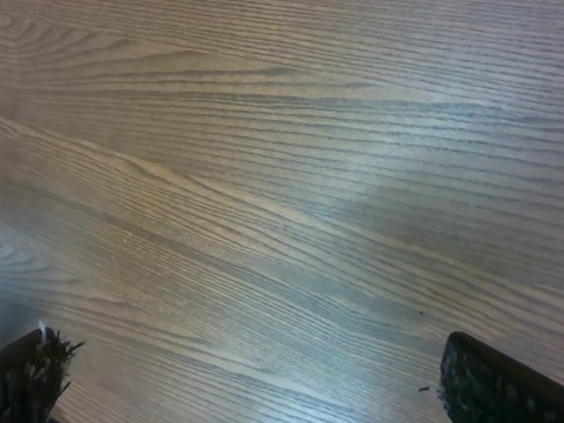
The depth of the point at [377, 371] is 34.4 centimeters.
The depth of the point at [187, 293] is 40.0 centimeters.
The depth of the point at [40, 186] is 45.3 centimeters.
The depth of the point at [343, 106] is 33.1 centimeters.
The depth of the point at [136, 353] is 42.9 centimeters.
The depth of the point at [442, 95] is 30.7 centimeters.
